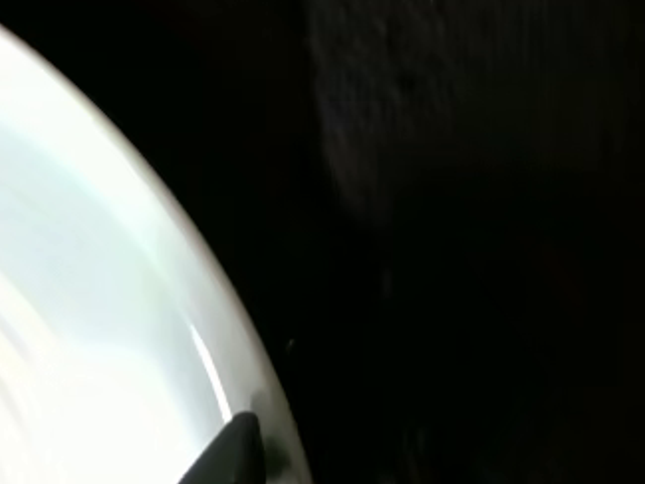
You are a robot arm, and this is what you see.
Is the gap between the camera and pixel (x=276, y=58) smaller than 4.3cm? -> No.
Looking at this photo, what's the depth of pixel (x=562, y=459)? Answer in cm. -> About 9.4cm.
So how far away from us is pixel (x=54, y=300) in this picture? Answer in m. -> About 0.104m.
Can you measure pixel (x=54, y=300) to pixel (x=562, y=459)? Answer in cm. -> About 8.2cm.
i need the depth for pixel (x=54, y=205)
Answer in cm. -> About 10.1cm.
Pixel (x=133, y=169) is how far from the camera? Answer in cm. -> About 9.5cm.
